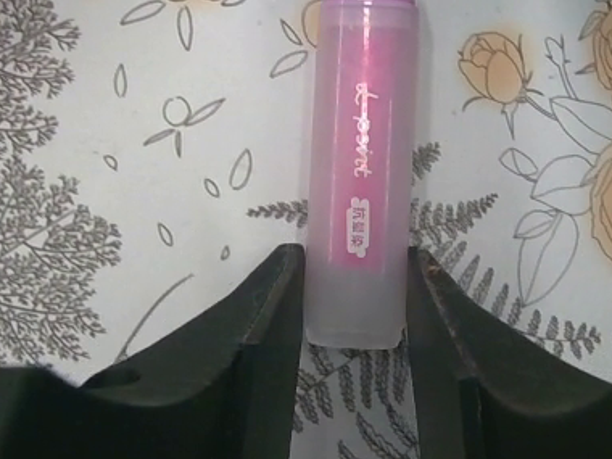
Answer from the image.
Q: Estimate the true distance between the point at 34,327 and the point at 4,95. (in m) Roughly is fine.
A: approx. 0.05 metres
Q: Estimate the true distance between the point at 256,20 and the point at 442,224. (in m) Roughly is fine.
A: approx. 0.07 metres
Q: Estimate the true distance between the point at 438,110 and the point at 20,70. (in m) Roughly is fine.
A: approx. 0.10 metres
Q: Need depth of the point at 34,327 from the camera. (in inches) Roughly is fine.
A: approx. 6 inches
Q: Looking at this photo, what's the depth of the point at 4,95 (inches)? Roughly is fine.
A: approx. 6 inches
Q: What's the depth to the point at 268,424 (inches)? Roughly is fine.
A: approx. 4 inches
